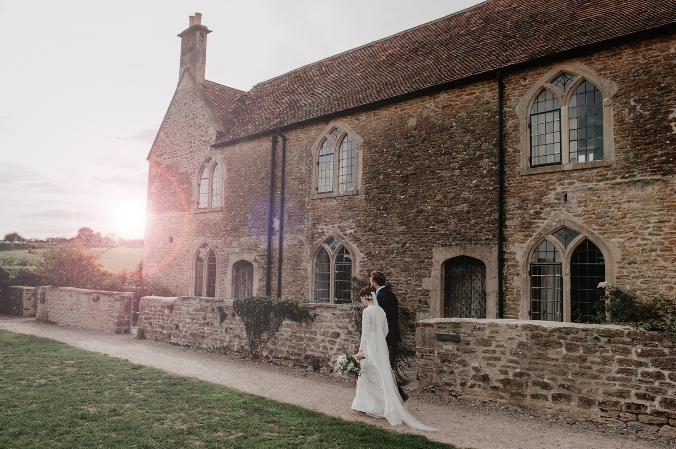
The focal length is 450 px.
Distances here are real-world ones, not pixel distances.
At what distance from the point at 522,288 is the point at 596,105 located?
4.59 metres

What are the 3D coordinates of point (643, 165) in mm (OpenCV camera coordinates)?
(6494, -1260, 9492)

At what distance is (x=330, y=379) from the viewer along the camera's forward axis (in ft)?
30.5

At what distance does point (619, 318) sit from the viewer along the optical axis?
30.2 ft

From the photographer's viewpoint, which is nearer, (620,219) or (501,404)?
(501,404)

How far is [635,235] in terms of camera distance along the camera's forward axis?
374 inches

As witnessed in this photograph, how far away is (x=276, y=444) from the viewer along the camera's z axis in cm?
535

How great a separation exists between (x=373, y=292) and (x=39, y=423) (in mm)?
4886

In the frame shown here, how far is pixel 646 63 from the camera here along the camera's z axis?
382 inches

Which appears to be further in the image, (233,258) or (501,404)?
(233,258)

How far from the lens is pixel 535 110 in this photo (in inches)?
441

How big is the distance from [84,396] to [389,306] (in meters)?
5.14

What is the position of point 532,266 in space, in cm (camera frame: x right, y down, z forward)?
(473, 102, 1083)

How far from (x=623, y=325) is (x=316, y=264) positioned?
32.5 ft

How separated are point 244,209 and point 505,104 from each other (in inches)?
403

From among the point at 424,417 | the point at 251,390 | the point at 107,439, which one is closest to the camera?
the point at 107,439

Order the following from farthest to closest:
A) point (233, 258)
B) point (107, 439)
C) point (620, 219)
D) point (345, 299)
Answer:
point (233, 258) > point (345, 299) > point (620, 219) > point (107, 439)

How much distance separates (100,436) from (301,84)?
15.6m

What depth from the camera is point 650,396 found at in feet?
20.0

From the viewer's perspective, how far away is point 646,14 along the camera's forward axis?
10.2 meters

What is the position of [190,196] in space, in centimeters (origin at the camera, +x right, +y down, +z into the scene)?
(-659, -124, 1992)

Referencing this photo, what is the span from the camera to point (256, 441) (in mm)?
5438
